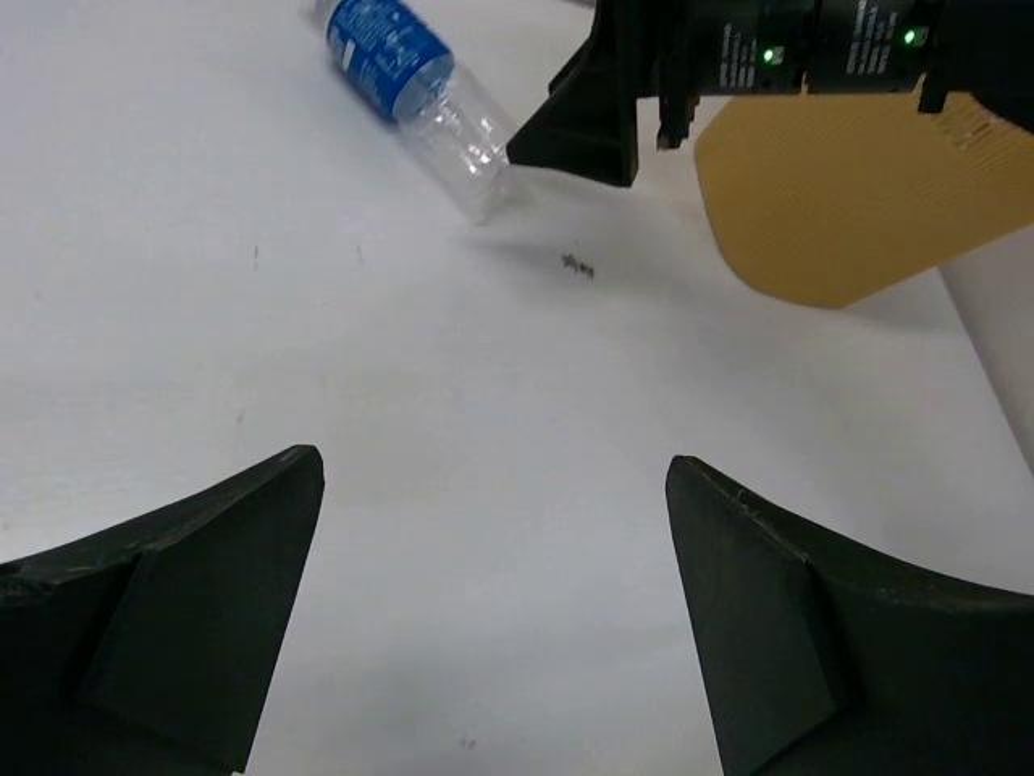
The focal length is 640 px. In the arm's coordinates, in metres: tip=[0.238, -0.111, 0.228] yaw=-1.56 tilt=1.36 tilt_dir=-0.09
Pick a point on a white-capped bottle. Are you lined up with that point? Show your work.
White-capped bottle: pixel (399, 65)
Where the gripper would land, going straight down: (311, 590)
Error right in the picture ≈ -0.004 m
Error up in the picture ≈ 0.327 m
Picture right, in the arm's axes = (cos(yaw), sin(yaw)) = (cos(-1.56), sin(-1.56)) = (0.011, -1.000)
Picture up, in the arm's axes = (-sin(yaw), cos(yaw)) = (1.000, 0.011)
Move = error right * picture right + error up * picture up = -0.004 * (0.011, -1.000) + 0.327 * (1.000, 0.011) = (0.327, 0.008) m
New position = tip + move = (0.238, -0.111) + (0.327, 0.008) = (0.565, -0.103) m
Distance to move = sqrt(0.327^2 + 0.008^2) = 0.327 m
Lined up (within 0.02 m)? 0.327 >= 0.02, so no
